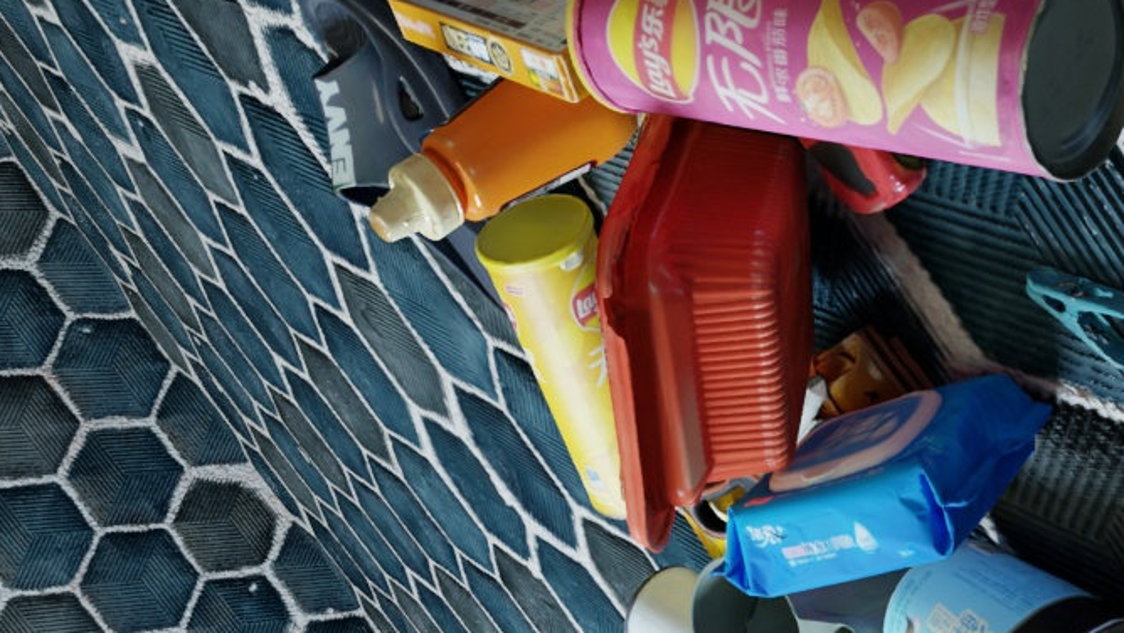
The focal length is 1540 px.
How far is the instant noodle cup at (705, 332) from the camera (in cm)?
69.1
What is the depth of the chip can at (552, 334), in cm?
97.0
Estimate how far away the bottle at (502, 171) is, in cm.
76.6
